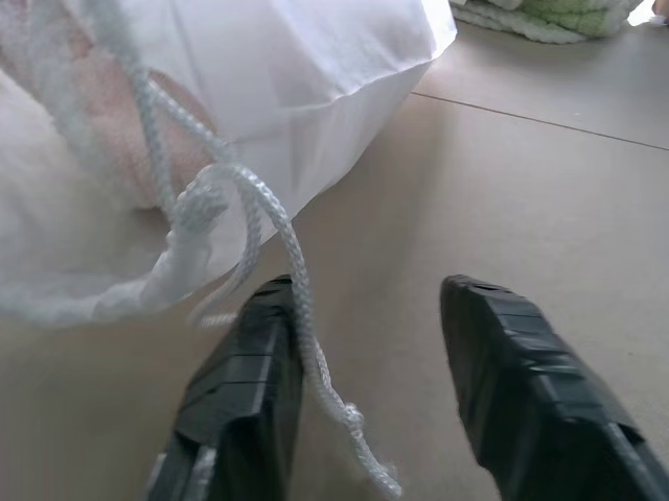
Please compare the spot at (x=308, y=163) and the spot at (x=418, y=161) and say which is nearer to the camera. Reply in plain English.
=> The nearer one is the spot at (x=308, y=163).
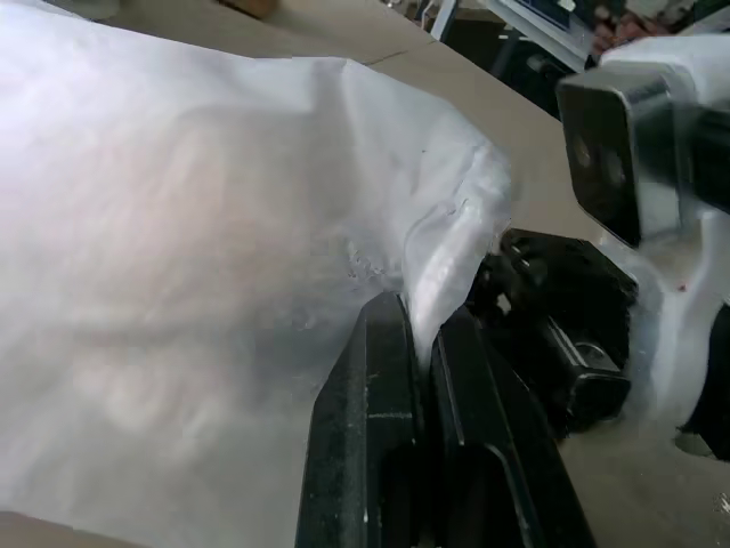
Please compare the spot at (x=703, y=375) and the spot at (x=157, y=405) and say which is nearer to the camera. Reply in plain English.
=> The nearer one is the spot at (x=157, y=405).
